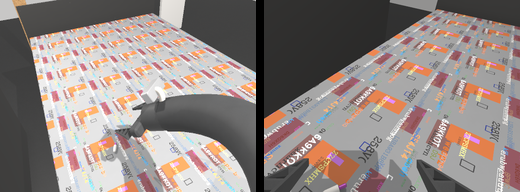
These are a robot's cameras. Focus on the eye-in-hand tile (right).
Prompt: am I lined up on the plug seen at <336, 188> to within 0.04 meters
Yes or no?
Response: no

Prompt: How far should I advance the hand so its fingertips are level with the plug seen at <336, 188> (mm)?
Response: 79 millimeters

